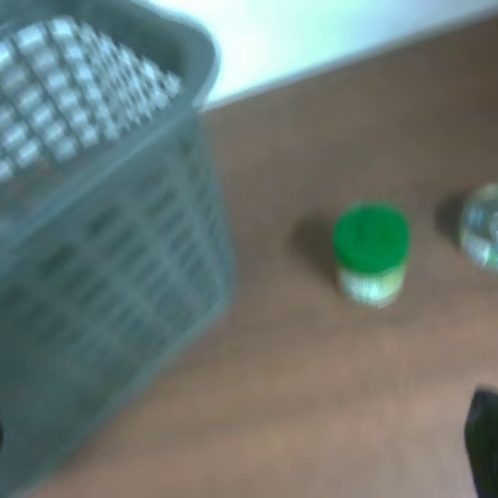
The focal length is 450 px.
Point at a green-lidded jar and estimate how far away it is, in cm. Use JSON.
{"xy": [371, 234], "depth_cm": 40.0}
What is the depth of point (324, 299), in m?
0.47
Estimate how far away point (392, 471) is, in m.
0.37
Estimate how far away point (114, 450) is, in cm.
43.6
